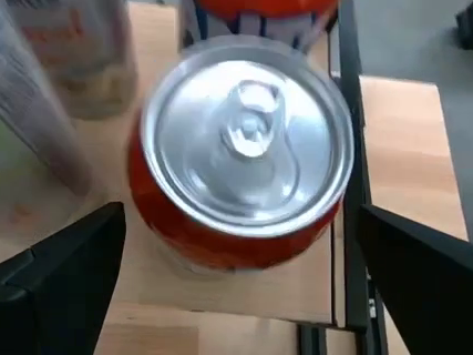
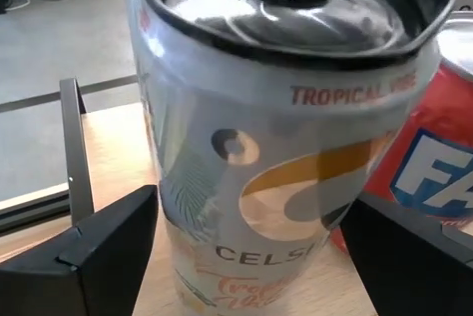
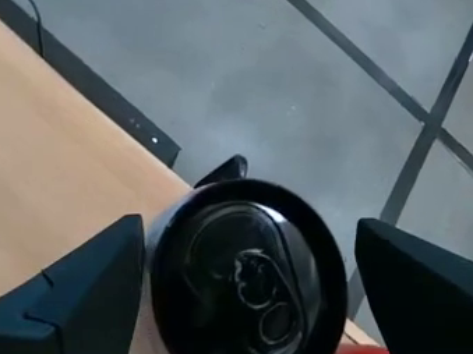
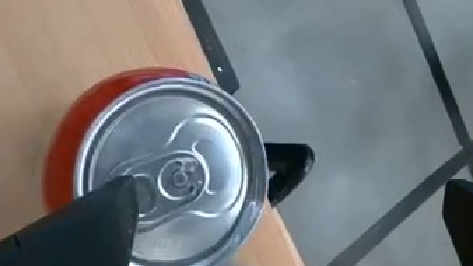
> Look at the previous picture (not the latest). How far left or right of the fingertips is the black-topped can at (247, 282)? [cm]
0.4 centimeters left.
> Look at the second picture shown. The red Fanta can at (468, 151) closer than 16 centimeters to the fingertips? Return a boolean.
True
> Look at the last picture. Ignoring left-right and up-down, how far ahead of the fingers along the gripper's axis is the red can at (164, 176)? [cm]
1.0 centimeters.
